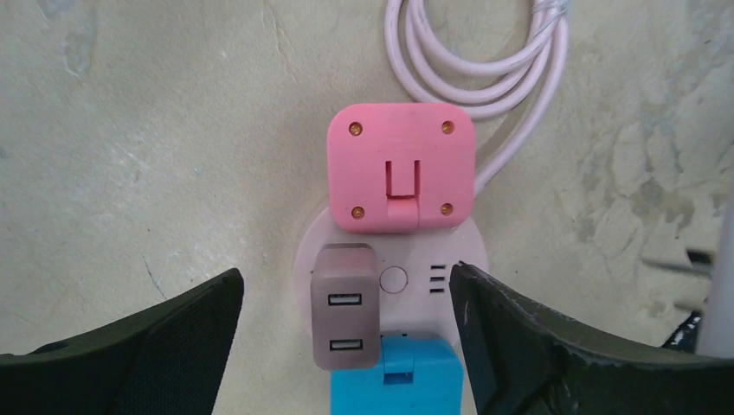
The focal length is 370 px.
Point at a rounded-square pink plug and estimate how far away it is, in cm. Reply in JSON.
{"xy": [401, 169], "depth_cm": 16.0}
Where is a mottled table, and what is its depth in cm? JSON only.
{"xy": [130, 130], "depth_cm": 18.4}
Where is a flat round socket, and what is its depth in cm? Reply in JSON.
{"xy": [451, 251], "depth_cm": 18.7}
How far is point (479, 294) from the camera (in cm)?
12.2
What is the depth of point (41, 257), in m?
0.188
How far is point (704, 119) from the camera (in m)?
0.229
